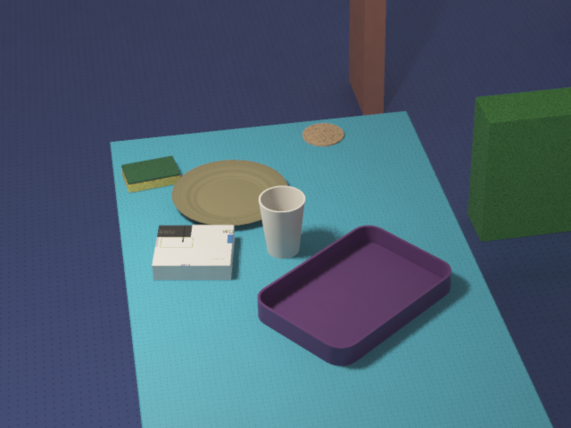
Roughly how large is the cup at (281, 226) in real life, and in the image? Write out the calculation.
True size ~ 13.2 cm
Edges: (281, 185), (281, 258)
Size in pixels = 258 - 185 = 73 px
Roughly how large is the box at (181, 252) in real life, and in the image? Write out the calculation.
True size ~ 14.2 cm
Edges: (154, 252), (233, 252)
Size in pixels = 233 - 154 = 79 px
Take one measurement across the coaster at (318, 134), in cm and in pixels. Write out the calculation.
True size ~ 8.4 cm
Edges: (302, 134), (343, 134)
Size in pixels = 343 - 302 = 41 px
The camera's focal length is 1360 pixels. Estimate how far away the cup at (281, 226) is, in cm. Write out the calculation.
Depth = focal length * true size / size in pixels = 1360 * 13.2 / 73 = 245.9 cm
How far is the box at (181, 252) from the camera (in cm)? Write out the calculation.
Depth = focal length * true size / size in pixels = 1360 * 14.2 / 79 = 244.5 cm
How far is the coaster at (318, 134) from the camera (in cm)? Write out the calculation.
Depth = focal length * true size / size in pixels = 1360 * 8.4 / 41 = 278.6 cm
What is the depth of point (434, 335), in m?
2.306
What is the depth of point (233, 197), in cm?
265.0
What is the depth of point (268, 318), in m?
2.323
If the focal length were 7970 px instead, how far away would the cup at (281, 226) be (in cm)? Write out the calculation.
Depth = focal length * true size / size in pixels = 7970 * 13.2 / 73 = 1441.2 cm
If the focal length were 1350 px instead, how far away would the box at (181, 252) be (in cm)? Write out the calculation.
Depth = focal length * true size / size in pixels = 1350 * 14.2 / 79 = 242.7 cm
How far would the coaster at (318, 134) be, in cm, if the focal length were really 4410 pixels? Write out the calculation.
Depth = focal length * true size / size in pixels = 4410 * 8.4 / 41 = 903.5 cm
